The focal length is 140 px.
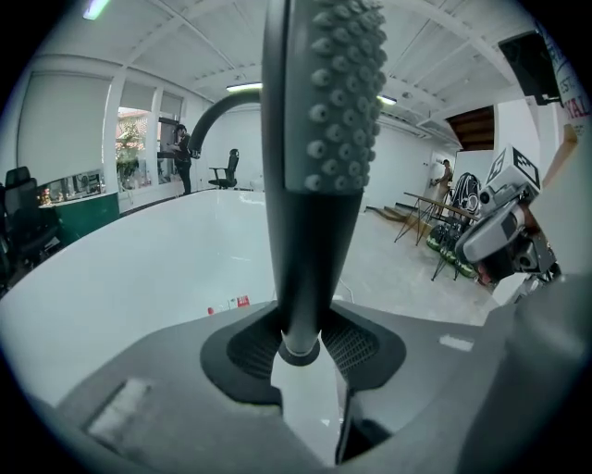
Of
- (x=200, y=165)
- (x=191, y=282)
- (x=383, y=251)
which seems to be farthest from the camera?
(x=200, y=165)

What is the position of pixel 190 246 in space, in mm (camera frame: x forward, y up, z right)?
(682, -75, -611)

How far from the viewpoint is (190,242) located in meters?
0.685

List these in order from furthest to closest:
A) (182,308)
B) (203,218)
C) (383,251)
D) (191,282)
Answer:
(383,251)
(203,218)
(191,282)
(182,308)

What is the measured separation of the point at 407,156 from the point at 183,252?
5079 millimetres

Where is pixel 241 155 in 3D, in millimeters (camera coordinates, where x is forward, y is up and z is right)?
(3674, 2349, -1638)

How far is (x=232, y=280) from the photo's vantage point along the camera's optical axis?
74.0 centimetres

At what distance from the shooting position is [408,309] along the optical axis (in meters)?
0.829

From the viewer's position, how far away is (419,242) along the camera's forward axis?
2008 mm

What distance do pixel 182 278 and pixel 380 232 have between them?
102.57 inches

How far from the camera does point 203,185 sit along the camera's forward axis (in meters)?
3.393

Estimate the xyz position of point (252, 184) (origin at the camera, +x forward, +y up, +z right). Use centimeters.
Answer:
(342.3, 127.8, -114.1)

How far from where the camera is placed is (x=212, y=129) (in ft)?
10.124

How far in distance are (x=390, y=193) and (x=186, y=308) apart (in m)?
4.805

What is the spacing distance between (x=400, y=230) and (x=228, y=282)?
301.1 cm

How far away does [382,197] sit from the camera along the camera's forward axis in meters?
3.699

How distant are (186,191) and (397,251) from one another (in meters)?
4.095

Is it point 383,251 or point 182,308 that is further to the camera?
point 383,251

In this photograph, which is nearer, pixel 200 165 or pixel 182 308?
pixel 182 308

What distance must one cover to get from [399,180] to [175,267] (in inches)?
193.99

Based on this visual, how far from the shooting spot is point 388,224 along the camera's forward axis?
106.08 inches

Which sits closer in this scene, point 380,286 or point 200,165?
point 380,286

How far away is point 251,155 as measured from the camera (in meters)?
3.658
